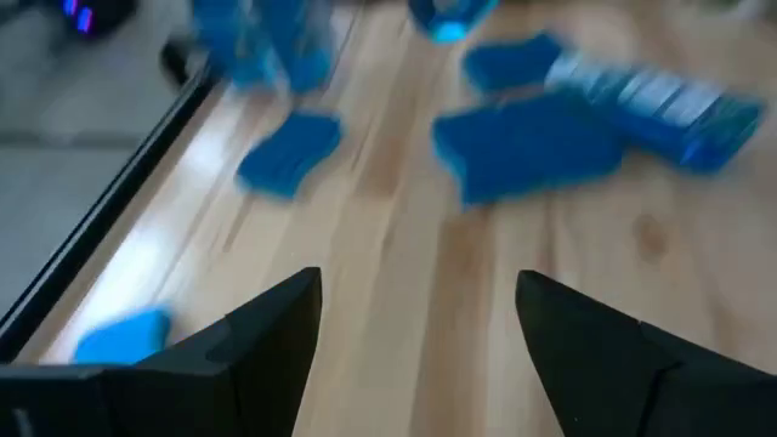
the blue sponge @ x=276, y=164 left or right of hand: left
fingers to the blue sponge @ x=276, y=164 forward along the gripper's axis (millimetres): 277
